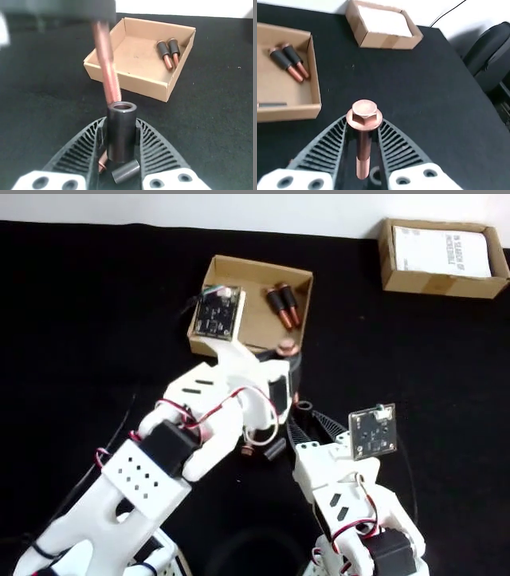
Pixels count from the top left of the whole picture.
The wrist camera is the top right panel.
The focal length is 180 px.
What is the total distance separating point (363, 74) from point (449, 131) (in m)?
0.244

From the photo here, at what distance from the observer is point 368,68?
0.409 metres

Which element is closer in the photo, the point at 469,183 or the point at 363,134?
the point at 363,134

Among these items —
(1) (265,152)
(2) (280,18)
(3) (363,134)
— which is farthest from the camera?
(2) (280,18)

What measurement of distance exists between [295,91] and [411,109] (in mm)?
241

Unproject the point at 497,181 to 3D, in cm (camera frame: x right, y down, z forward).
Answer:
(26.4, 20.1, 42.7)

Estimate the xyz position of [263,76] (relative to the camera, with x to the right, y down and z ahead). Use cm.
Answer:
(-18.8, -2.8, 27.9)

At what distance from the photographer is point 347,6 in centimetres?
45.4

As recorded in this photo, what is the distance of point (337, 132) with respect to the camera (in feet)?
0.347

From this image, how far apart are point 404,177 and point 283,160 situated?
8.79 inches

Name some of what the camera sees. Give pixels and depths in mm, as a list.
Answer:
- copper bolt (362,147): 125 mm

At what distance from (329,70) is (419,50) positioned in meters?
0.319

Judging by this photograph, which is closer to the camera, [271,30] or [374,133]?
[374,133]

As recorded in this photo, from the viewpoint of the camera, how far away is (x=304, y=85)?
12.08 inches

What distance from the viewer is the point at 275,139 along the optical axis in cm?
24.8

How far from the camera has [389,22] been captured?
0.477m

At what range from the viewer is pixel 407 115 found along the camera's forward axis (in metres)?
0.395

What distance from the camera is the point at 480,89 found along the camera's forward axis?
0.634m
